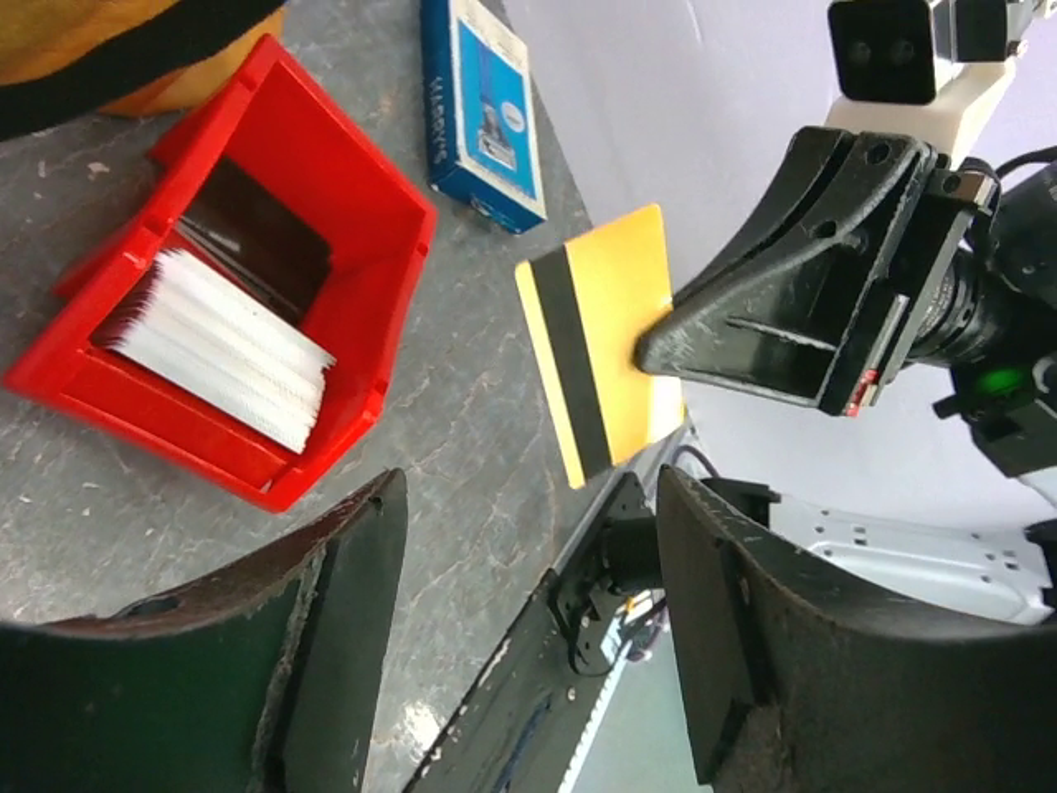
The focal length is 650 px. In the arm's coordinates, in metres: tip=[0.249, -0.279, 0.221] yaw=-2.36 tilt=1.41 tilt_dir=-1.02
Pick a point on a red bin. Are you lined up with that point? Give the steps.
Red bin: pixel (273, 123)
Spot straight below the gripper: (123, 575)
Gap right in the picture ≈ -0.002 m
Gap up in the picture ≈ 0.218 m
Picture right, in the arm's axes = (cos(yaw), sin(yaw)) = (cos(-2.36), sin(-2.36)) = (-0.710, -0.704)
Picture up, in the arm's axes = (-sin(yaw), cos(yaw)) = (0.704, -0.710)
Move = gap right × picture right + gap up × picture up = -0.002 × (-0.710, -0.704) + 0.218 × (0.704, -0.710) = (0.155, -0.153) m
New position = tip + move = (0.249, -0.279) + (0.155, -0.153) = (0.404, -0.432) m
Length of the move = √(0.155² + (-0.153)²) = 0.218 m
Lined up (within 0.02 m)? 0.218 ≥ 0.02, so no
